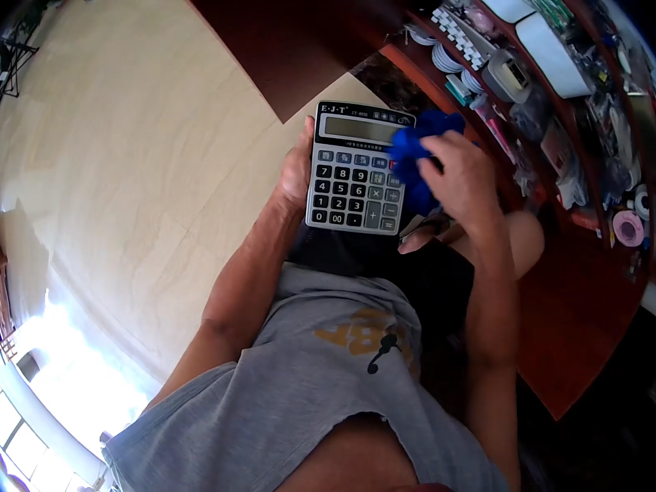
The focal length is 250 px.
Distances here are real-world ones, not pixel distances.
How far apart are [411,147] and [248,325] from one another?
12.71 inches

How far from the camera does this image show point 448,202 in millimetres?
261

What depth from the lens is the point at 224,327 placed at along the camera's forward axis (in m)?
0.317

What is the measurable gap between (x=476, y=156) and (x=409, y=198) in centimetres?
12.6

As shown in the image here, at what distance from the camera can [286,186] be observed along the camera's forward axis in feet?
1.067

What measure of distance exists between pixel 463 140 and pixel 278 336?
34.5cm

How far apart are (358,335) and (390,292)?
4.57 inches

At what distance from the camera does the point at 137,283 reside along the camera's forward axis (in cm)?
85.6

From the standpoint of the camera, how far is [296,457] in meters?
0.138

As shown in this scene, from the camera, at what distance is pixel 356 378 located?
0.759 ft

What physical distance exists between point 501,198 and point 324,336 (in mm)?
834

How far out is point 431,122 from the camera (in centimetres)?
29.8

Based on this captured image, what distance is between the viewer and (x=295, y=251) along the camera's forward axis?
0.405 metres

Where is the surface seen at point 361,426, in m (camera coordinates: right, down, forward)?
(0.031, 0.161, 0.183)

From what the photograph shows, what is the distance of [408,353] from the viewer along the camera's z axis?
0.327 metres

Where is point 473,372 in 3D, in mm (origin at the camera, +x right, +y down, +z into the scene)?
(208, 177, 283)

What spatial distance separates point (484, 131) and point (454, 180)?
26.43 inches

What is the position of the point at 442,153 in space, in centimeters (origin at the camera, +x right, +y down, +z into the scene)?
(12.8, -10.4, 25.0)
